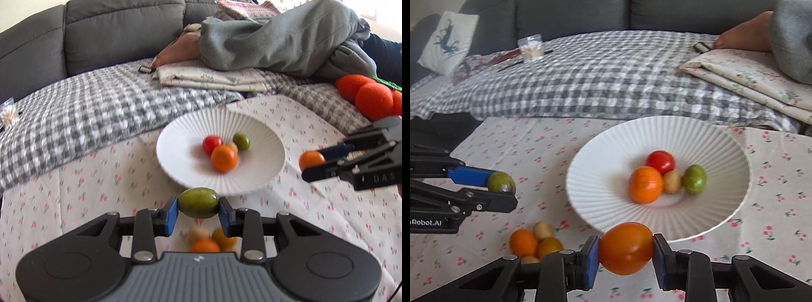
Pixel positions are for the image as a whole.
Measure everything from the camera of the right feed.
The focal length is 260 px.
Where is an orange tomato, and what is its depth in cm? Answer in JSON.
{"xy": [626, 247], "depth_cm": 12.9}
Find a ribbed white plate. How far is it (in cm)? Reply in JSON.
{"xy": [724, 150], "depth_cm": 31.3}
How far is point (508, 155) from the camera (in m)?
0.450
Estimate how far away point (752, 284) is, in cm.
6.7
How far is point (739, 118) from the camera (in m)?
0.377
